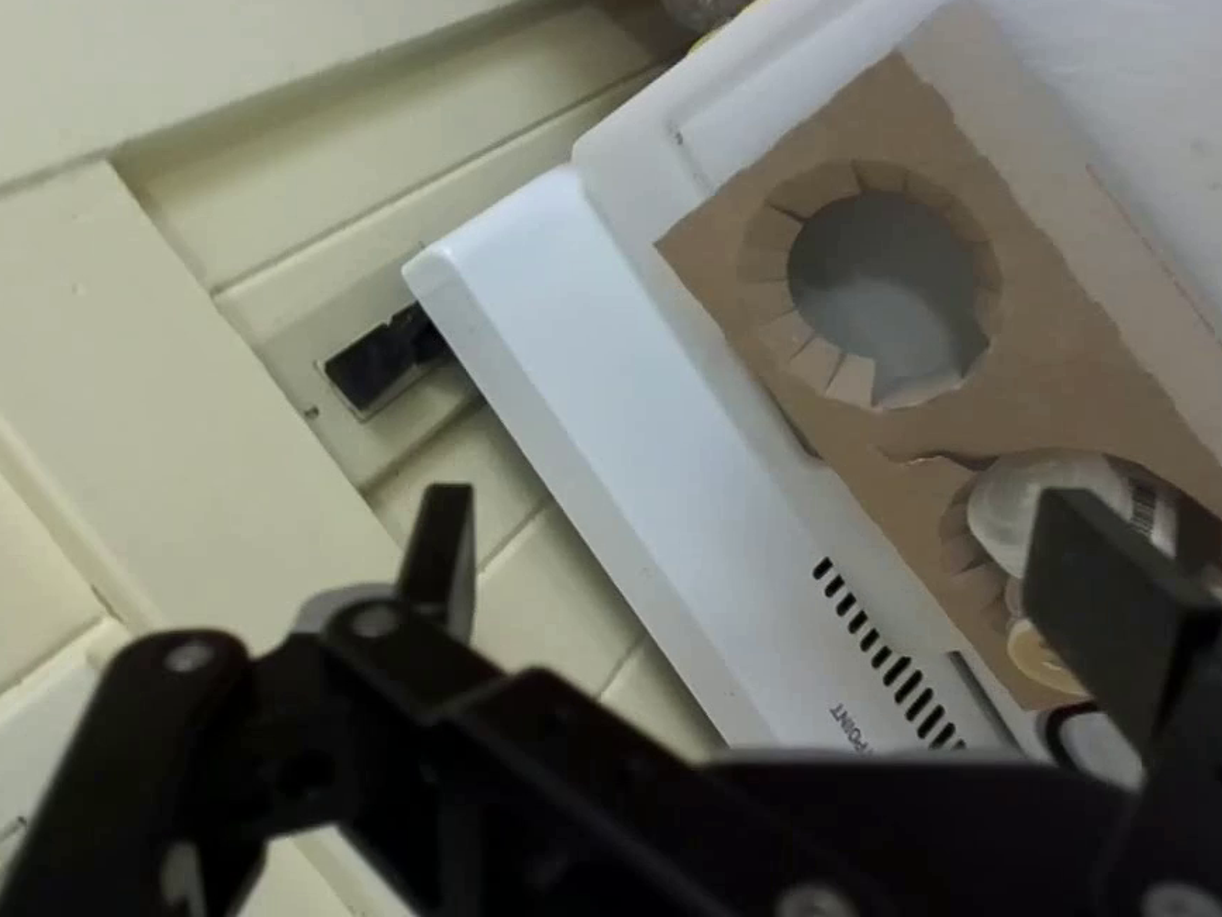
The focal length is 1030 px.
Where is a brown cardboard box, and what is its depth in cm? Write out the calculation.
Location: (1111, 372)
Opposite edges: (883, 528), (1188, 288)
Span in pixels = √((1188 - 883)² + (528 - 288)²) = 388 px
Real span ≈ 12.0 cm
Distance from the camera = focal length × real span / span in pixels = 1030 × 12.0 / 388 = 31.9 cm
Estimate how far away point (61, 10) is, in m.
0.415
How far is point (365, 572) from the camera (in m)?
0.411
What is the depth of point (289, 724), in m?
0.111
